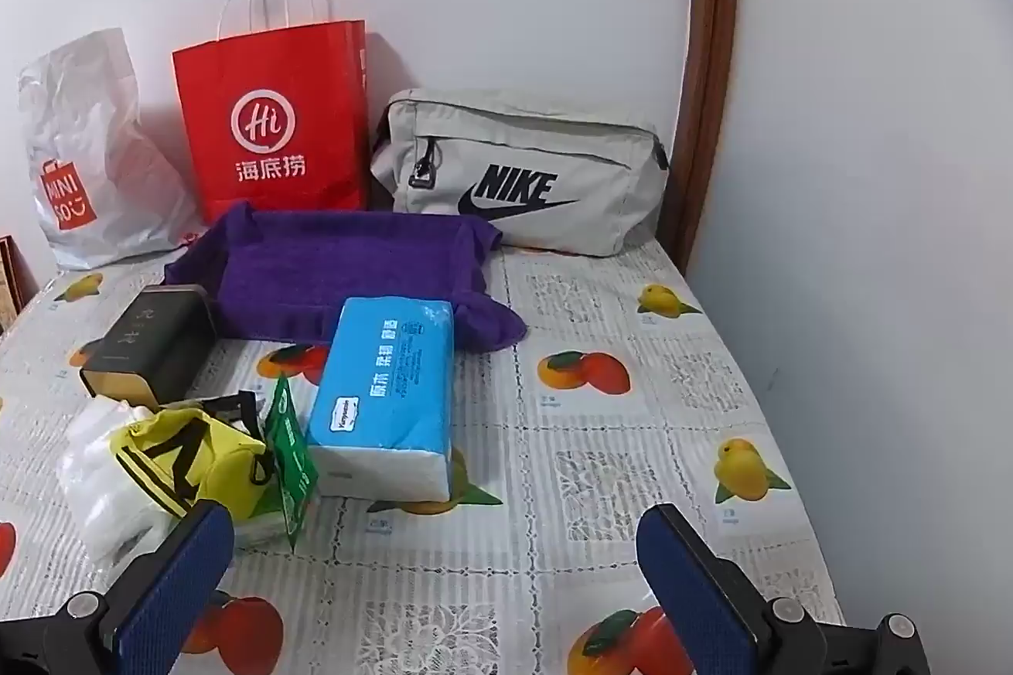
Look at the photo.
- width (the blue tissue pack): 87 mm
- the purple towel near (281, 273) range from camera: 516 mm
